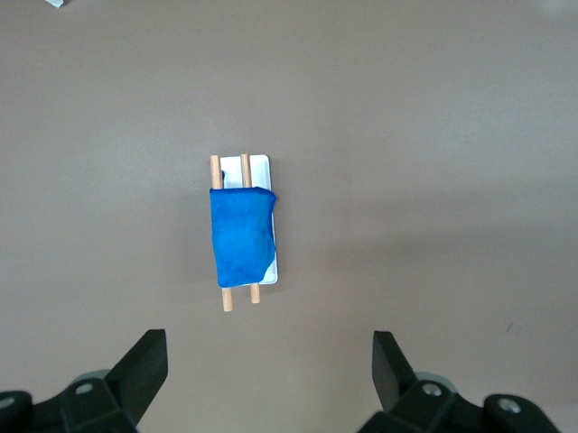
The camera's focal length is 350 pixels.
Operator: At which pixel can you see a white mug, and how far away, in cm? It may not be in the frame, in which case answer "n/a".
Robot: n/a
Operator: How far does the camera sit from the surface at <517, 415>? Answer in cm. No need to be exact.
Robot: 9
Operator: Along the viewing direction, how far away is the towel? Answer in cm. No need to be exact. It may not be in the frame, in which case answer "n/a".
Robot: 53
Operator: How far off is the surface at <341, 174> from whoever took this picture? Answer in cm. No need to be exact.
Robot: 64
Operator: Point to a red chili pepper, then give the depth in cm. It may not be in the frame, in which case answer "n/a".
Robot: n/a
